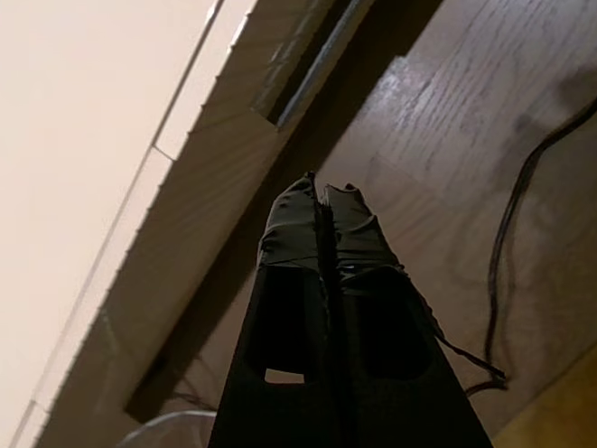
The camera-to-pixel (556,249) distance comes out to 728 millimetres.
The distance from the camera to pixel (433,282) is 795 millimetres.
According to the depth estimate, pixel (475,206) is 744 millimetres from the camera.
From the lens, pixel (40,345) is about 519 millimetres away.
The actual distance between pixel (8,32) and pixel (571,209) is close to 614 millimetres.
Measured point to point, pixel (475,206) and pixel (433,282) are 117 millimetres apart.
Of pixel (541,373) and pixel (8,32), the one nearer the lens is pixel (8,32).
